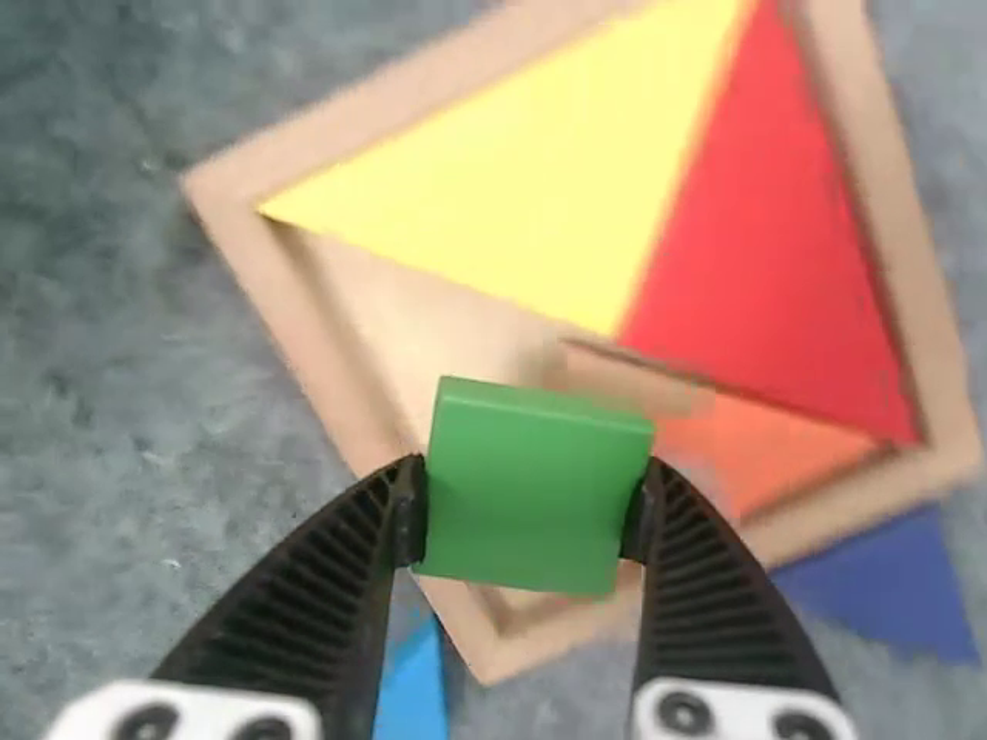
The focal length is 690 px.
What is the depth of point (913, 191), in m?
0.13
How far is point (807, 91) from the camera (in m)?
0.12
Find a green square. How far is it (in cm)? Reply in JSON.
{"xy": [534, 487], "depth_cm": 12.3}
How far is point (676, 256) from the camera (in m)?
0.13
